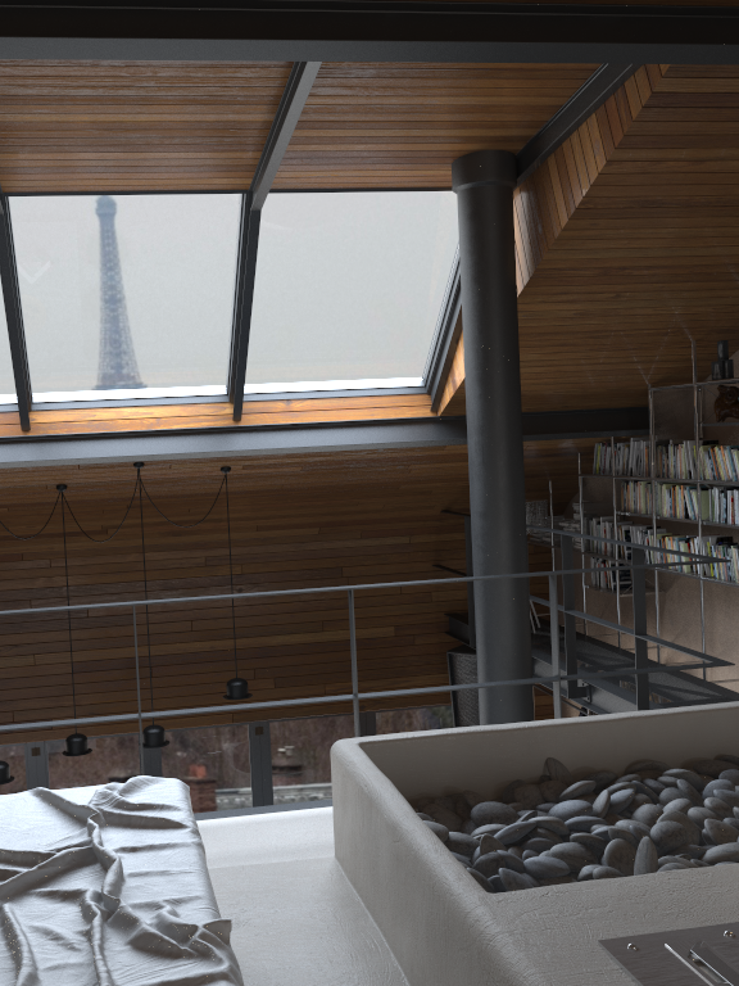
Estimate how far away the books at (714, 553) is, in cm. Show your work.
Opposite edges: (716, 535), (713, 578)
Real size ≈ 25.9 cm
Apparent size = sqrt((716 - 713)^2 + (578 - 535)^2) = 43 px
Focal length ≈ 1140 px
Depth = focal length * real size / apparent size = 1140 * 25.9 / 43 = 686.7 cm
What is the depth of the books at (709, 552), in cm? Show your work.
Opposite edges: (707, 535), (709, 577)
Real size ≈ 25.5 cm
Apparent size = sqrt((709 - 707)^2 + (577 - 535)^2) = 42 px
Depth = focal length * real size / apparent size = 1140 * 25.5 / 42 = 692.1 cm
